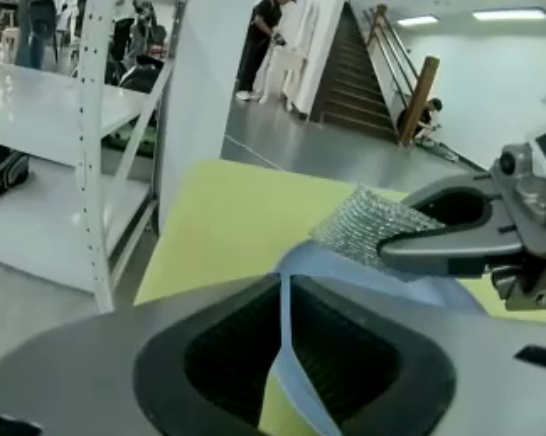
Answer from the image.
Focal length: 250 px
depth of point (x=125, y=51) The depth is 330.1 cm.
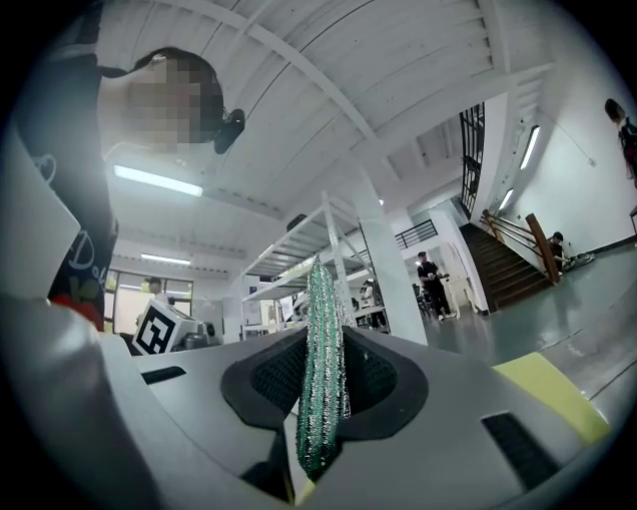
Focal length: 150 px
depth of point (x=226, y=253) The depth is 366.7 cm.
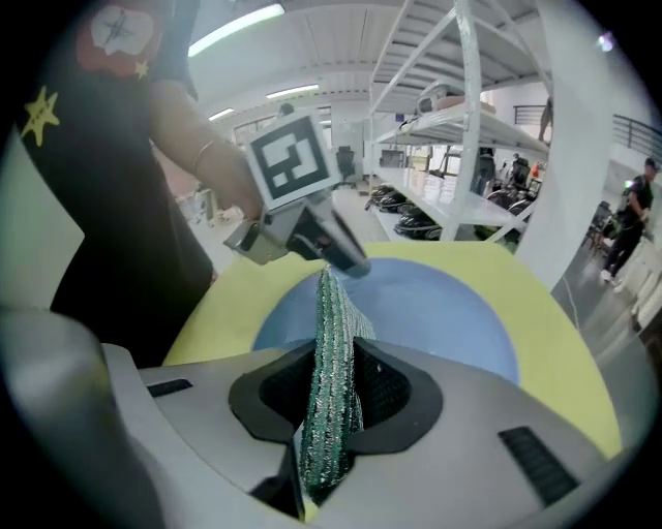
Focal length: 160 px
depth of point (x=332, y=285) The depth is 11.7 cm.
